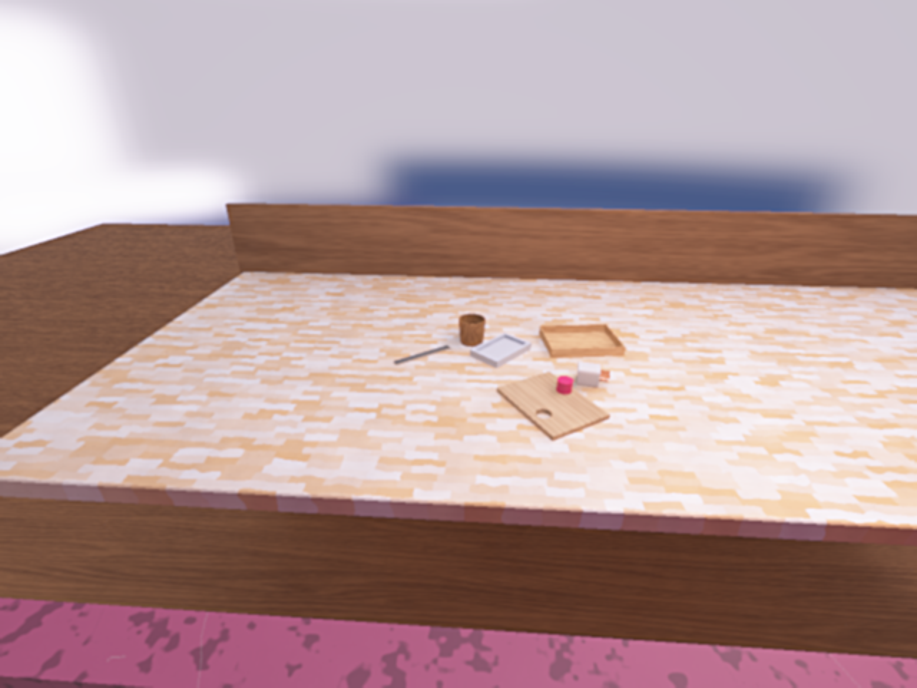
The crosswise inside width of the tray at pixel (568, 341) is 9.4 cm.
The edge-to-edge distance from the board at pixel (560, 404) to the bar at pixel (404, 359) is 16.0 cm.
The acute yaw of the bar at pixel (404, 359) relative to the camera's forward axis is 56°.
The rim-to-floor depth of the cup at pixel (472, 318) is 4.0 cm.
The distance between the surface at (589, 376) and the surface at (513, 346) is 17.1 cm.
